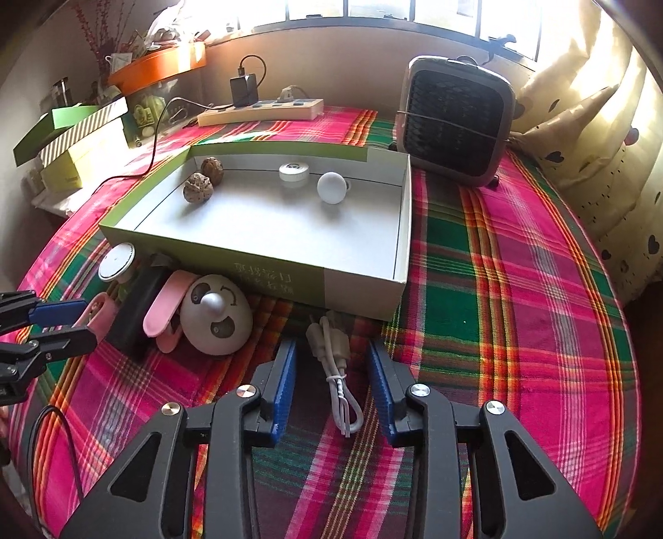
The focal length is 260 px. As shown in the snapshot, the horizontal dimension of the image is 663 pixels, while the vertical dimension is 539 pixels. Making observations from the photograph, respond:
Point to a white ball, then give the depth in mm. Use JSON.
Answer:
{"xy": [331, 187], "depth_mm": 190}

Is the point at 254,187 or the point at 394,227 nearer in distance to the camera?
the point at 394,227

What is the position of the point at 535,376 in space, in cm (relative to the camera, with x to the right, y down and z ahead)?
(12.6, 6.0, 11.0)

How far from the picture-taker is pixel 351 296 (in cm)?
12.6

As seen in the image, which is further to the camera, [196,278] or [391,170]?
[391,170]

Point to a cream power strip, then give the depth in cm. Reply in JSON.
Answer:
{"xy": [261, 111], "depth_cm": 37.5}

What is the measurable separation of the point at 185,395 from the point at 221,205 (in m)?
0.162

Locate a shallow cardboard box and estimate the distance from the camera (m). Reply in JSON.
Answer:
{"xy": [360, 290], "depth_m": 0.120}

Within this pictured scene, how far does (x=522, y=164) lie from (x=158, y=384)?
55.2 centimetres

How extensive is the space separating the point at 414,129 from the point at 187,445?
290mm

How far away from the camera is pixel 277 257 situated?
0.386 ft

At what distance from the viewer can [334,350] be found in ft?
0.378

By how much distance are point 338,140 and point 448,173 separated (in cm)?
15.4

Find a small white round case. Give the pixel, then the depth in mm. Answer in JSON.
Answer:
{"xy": [293, 171], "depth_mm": 205}

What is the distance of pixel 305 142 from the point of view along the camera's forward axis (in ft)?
0.691

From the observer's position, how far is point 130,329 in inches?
4.18

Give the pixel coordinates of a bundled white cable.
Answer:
(337, 373)

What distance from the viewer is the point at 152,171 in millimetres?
280

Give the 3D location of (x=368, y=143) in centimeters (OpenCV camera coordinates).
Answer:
(5.1, -17.8, 30.0)

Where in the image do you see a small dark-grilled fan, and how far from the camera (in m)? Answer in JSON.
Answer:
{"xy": [456, 120], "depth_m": 0.188}

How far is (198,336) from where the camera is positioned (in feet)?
0.385

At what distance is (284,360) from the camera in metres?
0.096

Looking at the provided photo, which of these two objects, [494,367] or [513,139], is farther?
[513,139]
